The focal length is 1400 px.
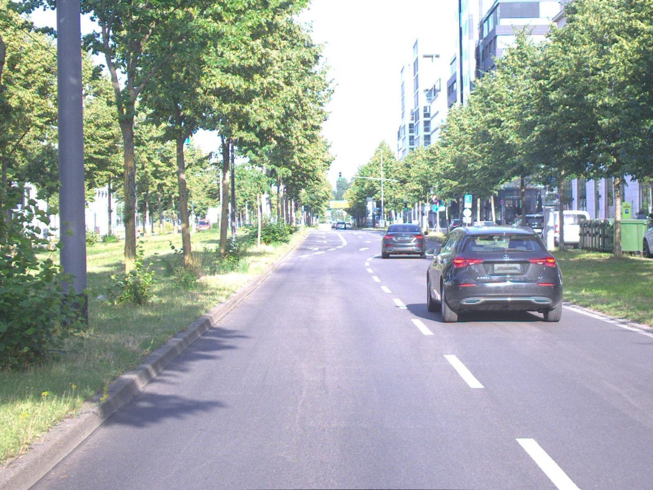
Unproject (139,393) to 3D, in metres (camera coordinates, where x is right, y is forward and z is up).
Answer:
(-1.58, 11.87, -1.25)

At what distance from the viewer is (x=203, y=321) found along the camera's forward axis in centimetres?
1926

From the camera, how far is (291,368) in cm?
1483

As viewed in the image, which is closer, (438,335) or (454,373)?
(454,373)

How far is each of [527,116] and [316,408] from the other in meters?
40.7

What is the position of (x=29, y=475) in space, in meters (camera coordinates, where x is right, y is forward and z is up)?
(-1.63, 7.73, -1.26)

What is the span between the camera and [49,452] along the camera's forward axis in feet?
28.2

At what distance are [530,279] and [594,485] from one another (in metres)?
11.6

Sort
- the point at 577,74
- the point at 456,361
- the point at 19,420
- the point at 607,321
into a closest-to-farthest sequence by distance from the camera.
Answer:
the point at 19,420, the point at 456,361, the point at 607,321, the point at 577,74

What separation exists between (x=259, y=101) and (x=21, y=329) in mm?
21983

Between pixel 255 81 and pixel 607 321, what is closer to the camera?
pixel 607 321

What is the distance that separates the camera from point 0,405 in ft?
34.8

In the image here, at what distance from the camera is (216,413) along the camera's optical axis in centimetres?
1149

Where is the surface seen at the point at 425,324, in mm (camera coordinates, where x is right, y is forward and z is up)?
(1487, 20990, -1190)

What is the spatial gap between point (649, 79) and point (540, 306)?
12.5 meters

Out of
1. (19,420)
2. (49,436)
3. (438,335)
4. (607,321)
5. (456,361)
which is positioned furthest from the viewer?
(607,321)

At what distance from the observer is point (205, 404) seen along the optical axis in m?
12.1

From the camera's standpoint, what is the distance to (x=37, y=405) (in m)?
10.4

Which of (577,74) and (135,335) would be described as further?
(577,74)

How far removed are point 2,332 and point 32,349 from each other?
29cm

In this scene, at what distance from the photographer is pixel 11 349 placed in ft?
39.8

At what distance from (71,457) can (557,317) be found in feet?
41.2

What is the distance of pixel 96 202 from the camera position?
17.2m
